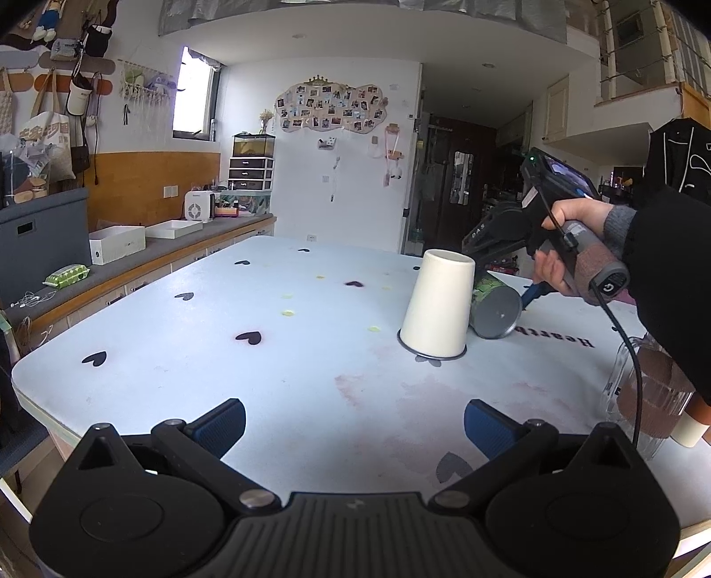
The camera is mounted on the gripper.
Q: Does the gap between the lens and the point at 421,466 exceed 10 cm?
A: yes
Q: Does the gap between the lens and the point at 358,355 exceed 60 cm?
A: no
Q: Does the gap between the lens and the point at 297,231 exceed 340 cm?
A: no
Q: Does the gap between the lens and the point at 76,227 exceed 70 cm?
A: yes
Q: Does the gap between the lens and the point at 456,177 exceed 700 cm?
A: no
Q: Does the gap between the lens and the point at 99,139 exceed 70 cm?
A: yes
